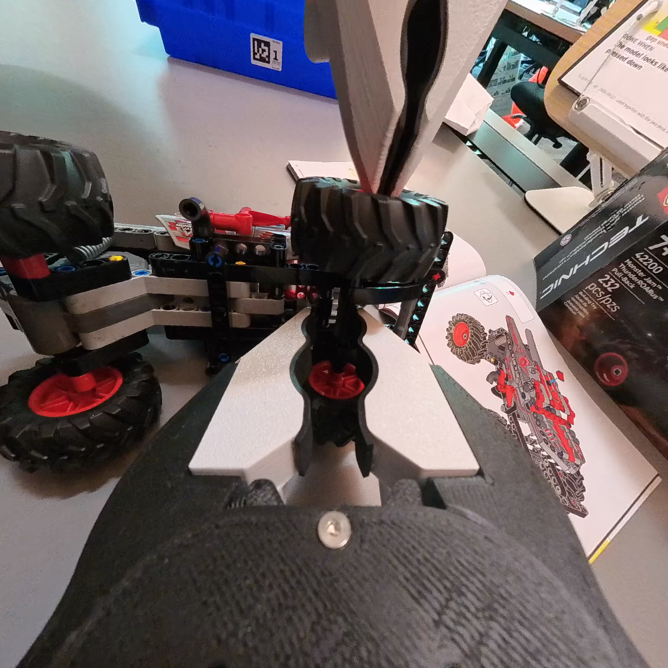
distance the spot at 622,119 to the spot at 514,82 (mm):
2712
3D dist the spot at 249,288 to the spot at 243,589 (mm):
110
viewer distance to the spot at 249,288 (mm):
131
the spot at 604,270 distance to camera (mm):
207
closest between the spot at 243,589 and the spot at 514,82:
spot at 243,589
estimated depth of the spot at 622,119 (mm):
263
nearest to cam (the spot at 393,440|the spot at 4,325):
spot at 393,440
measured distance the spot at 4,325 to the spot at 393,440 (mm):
215
